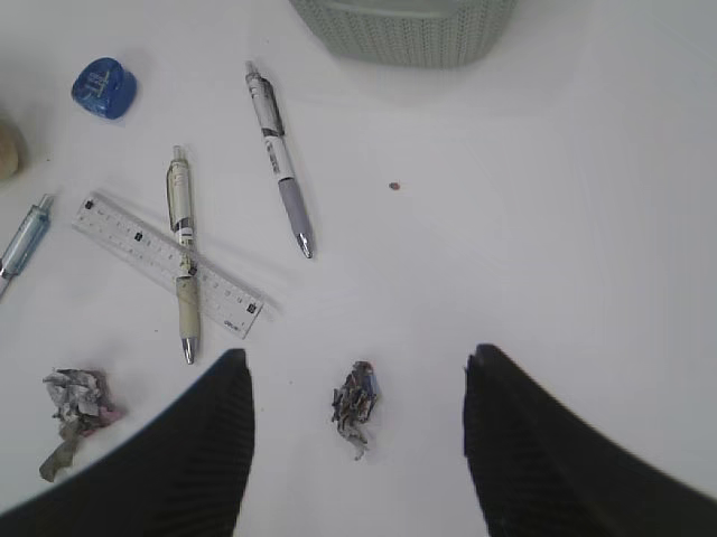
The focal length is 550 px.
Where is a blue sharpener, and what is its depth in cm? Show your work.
Location: (105, 88)
Edge pixels: (90, 111), (120, 66)
Size in pixels = sqrt((120 - 90)**2 + (111 - 66)**2) = 54 px
Actual size ~ 3.8 cm
Distance = focal length * actual size / size in pixels = 550 * 3.8 / 54 = 38.7 cm
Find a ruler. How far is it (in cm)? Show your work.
Location: (230, 302)
Edge pixels: (156, 281), (179, 245)
Size in pixels = sqrt((179 - 156)**2 + (281 - 245)**2) = 43 px
Actual size ~ 2.9 cm
Distance = focal length * actual size / size in pixels = 550 * 2.9 / 43 = 37.1 cm
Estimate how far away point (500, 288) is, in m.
0.335
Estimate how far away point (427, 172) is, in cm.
35.8
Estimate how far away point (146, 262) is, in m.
0.368
